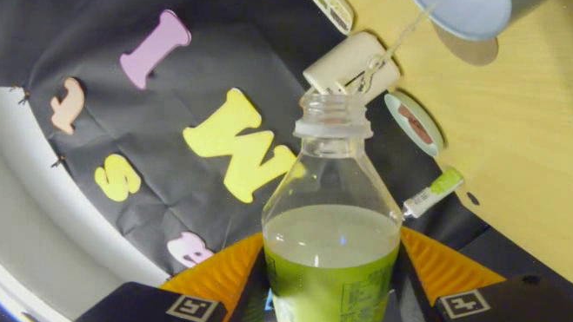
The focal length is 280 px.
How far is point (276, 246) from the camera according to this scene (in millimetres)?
107

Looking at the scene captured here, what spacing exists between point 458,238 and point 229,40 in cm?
116.2

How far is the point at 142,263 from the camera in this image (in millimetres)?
1238

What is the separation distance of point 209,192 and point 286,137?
0.368 m

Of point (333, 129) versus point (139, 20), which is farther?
point (139, 20)

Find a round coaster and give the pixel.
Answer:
(415,123)

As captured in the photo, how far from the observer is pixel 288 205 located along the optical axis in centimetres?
10.8

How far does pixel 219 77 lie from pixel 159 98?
0.743 ft

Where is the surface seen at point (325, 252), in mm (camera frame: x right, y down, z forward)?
(13, 39, 97)

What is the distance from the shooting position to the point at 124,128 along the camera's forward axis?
88.2cm

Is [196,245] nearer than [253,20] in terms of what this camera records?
No

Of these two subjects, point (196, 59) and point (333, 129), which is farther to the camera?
point (196, 59)

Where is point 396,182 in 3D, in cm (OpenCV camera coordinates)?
(35.3, 9.1, 86.9)

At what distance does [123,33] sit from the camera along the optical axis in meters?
0.737

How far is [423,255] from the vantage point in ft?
0.333

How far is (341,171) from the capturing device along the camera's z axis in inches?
4.06

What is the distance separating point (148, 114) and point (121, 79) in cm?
17.9

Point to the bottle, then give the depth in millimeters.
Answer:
(330, 246), 97 millimeters

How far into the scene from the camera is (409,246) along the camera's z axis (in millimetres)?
110
